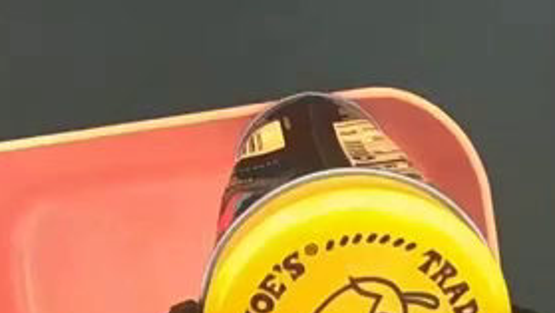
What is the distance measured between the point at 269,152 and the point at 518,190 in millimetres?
175

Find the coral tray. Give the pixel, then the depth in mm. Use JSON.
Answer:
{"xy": [58, 266], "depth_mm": 283}

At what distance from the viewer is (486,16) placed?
0.902 ft

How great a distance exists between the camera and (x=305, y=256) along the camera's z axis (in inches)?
3.64

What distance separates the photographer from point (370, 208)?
0.300ft

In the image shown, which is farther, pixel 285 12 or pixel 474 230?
pixel 285 12

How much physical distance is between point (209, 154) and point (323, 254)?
164 mm

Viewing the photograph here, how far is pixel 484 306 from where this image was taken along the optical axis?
0.092 m

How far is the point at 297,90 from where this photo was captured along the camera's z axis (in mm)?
280

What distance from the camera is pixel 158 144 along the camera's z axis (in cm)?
22.3

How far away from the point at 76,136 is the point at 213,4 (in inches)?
4.19

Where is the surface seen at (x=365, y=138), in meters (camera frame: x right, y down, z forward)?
(0.017, -0.003, 0.127)

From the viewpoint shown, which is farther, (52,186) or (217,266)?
(52,186)

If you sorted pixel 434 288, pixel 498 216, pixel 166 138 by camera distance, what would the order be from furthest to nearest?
pixel 498 216
pixel 166 138
pixel 434 288

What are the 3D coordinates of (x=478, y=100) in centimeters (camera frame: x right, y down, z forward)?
(8.5, -2.3, 27.4)

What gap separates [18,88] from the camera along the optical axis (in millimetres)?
291

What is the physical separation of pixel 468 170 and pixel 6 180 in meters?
0.167

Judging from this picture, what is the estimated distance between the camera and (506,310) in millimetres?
93
